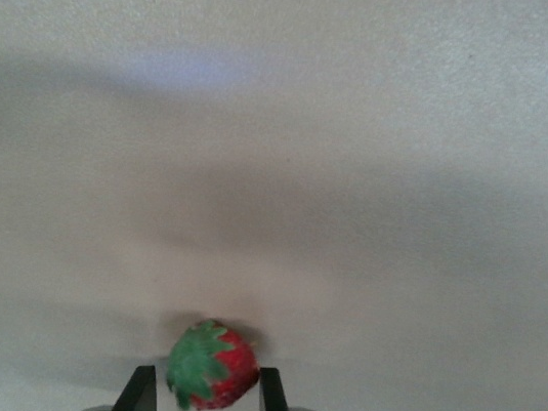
[request] Jaw opening for the strawberry at (214, 367), in cm?
[reply] 3.3
